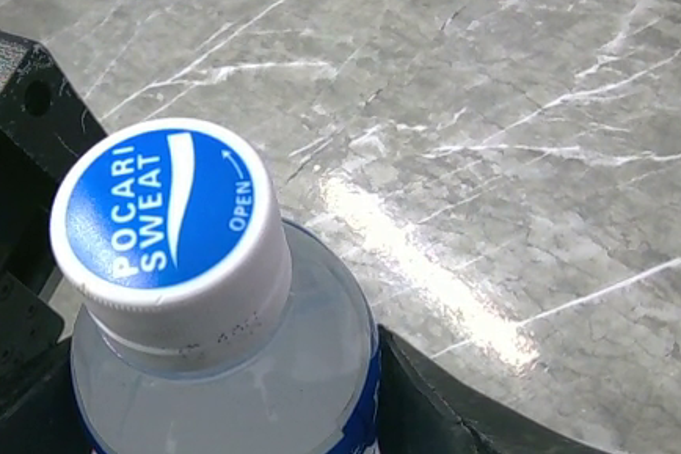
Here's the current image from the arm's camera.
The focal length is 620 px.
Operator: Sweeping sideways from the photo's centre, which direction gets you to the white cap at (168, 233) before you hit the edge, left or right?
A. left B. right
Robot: A
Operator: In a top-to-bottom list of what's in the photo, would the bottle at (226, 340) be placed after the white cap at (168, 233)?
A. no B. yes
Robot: B
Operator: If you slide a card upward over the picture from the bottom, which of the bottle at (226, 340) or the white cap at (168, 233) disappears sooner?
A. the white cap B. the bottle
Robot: B
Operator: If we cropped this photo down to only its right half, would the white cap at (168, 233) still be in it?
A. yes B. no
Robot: B
